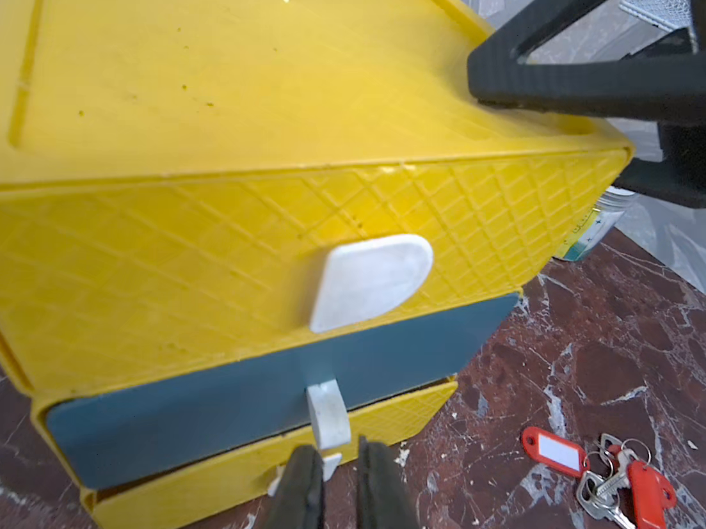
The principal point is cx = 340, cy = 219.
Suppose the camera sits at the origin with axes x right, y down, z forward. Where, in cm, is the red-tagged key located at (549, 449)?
[15.0, 15.2, 30.7]
